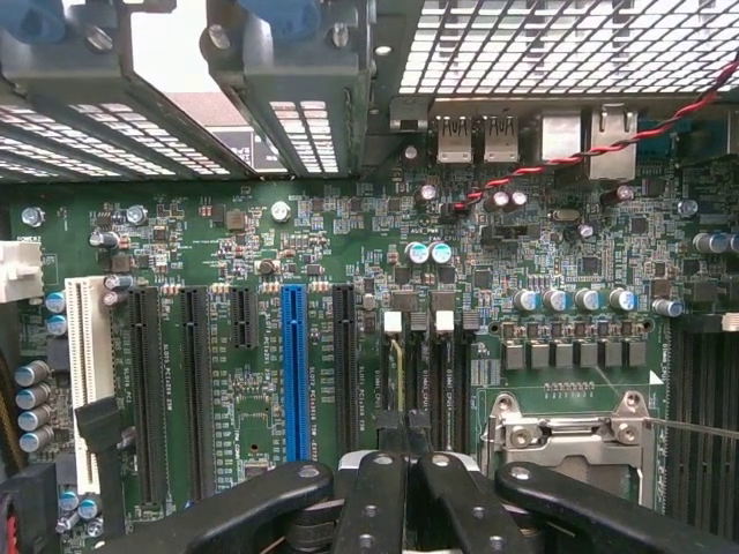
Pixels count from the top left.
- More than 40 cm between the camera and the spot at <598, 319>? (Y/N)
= N.
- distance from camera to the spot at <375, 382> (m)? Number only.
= 0.194
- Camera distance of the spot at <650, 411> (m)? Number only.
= 0.198
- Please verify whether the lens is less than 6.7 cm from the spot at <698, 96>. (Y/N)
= N.
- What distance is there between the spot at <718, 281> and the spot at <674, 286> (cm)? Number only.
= 2.0
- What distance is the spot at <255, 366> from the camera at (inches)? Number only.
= 7.6
